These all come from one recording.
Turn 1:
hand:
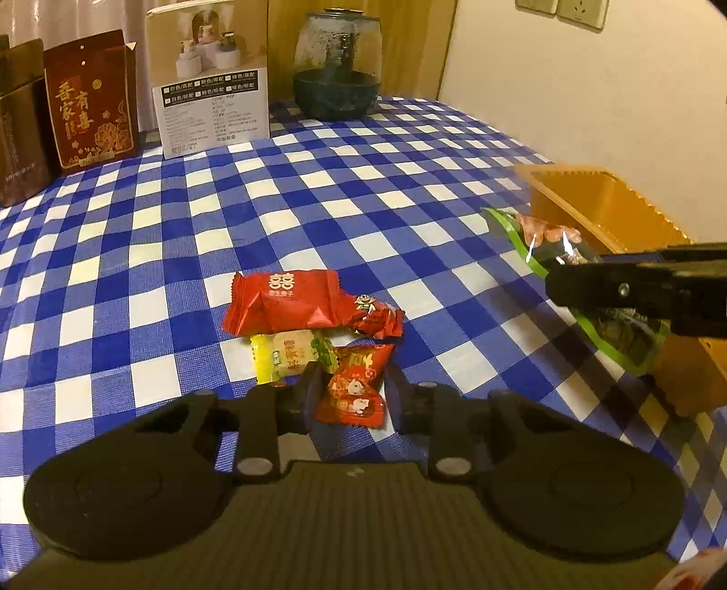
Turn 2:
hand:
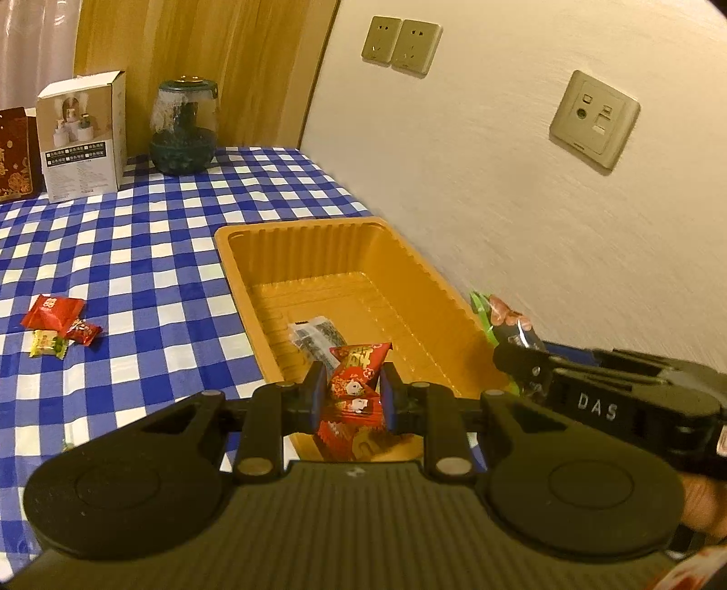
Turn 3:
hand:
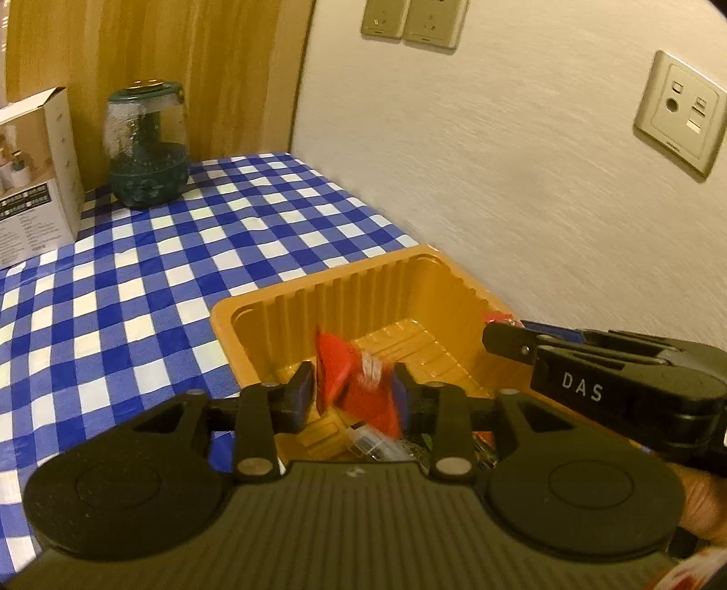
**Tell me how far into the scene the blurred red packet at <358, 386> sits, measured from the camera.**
14.3 centimeters

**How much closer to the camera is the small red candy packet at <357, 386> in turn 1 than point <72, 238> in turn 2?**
19.2 centimeters

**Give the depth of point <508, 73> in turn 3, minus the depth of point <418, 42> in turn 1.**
-24.0 centimeters

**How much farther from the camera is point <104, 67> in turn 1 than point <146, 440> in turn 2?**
17.8 centimeters

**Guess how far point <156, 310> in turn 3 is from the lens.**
27.7 centimeters

